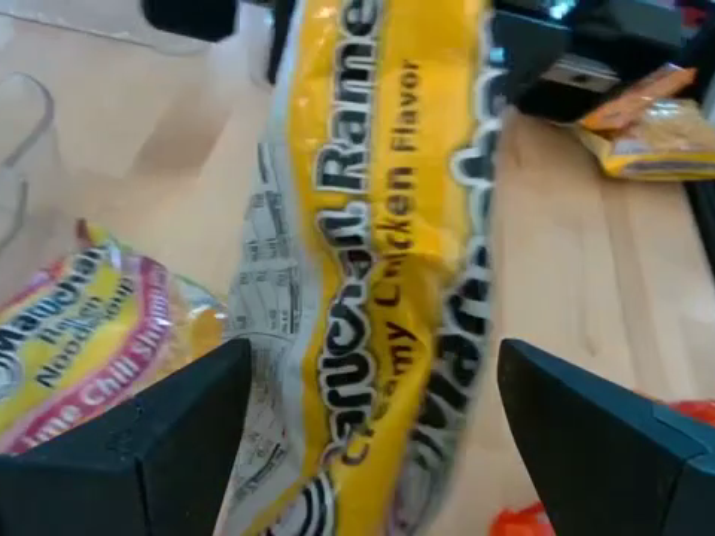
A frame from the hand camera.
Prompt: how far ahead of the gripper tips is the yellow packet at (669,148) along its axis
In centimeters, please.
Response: About 33.8 centimeters.

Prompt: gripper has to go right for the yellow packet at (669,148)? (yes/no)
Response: Yes.

